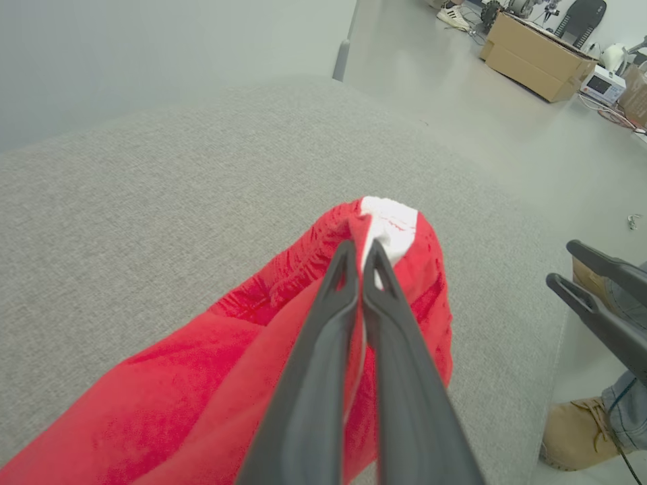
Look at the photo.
I'd like the distance from the camera to the point at (470, 137). [mm] A rough figure will do. Say it as you would aloud.
Answer:
One thousand four hundred forty-seven millimetres
Let me know the depth of the point at (155, 212). [mm] A rough figure will do. Say it as you would aloud.
Answer:
Two hundred sixty millimetres
Between the point at (488, 155) and the point at (26, 83), what's closest to the camera?
Answer:
The point at (26, 83)
